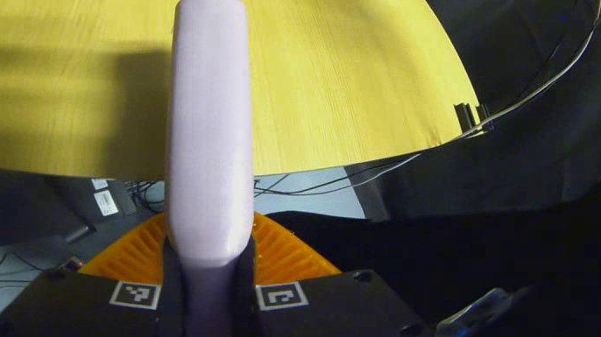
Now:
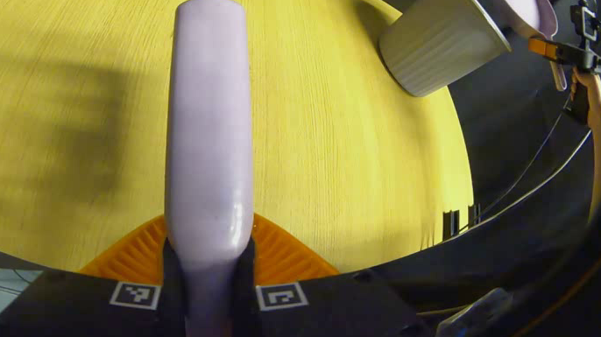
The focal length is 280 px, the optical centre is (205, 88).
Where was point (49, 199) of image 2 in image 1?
[20, 79]
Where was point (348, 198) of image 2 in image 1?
[357, 73]
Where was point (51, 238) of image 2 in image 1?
[21, 128]
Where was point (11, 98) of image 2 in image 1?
out of view
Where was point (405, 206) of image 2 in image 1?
[417, 93]
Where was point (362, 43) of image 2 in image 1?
out of view
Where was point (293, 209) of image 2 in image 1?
[303, 78]
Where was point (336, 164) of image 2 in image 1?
[333, 39]
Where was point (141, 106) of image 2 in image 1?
out of view
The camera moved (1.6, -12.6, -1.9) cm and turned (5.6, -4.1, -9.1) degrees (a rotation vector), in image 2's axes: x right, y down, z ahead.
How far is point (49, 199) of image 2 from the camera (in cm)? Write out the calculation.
Same point in image 1: (20, 79)
Lens distortion: too large to triangulate
Depth ≈ 20.9 cm
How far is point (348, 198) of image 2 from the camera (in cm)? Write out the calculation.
Same point in image 1: (357, 73)
Lens distortion: too large to triangulate
Depth ≈ 31.2 cm
